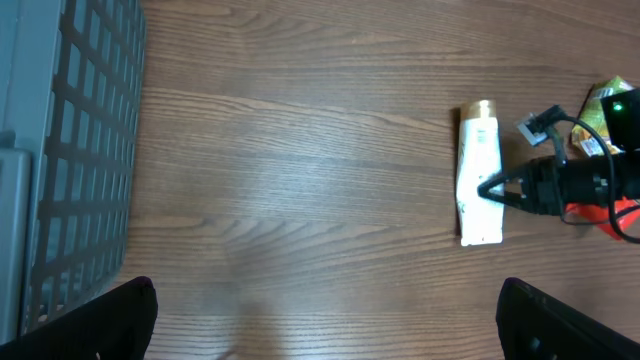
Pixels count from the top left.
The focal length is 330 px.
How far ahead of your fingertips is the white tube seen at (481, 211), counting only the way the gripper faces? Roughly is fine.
Something like 13 inches.

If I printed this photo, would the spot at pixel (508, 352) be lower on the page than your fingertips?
Yes.

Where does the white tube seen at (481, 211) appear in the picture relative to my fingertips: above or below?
In the picture, the white tube seen at (481, 211) is above the fingertips.

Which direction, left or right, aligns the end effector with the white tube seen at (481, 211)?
Going by the photo, right.

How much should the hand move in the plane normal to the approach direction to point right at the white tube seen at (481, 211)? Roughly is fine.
It's 9 inches right and 7 inches down.

